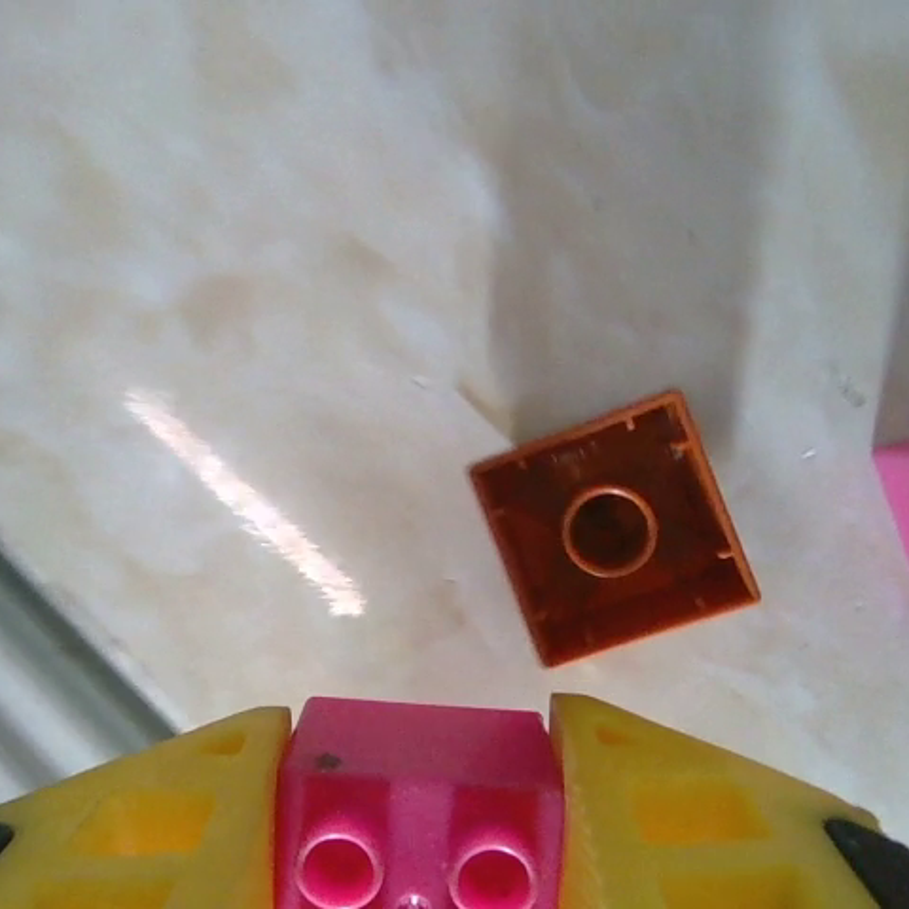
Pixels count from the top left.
Question: How wide is the orange lego where the fingers would close on it? No need to be exact.
Answer: 0.03 m

Question: What's the distance to the table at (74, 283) from the camera position? No need to be exact.
Answer: 0.14 m

Question: Give me the range from the camera to the orange lego. No need to be exact.
Answer: 0.11 m

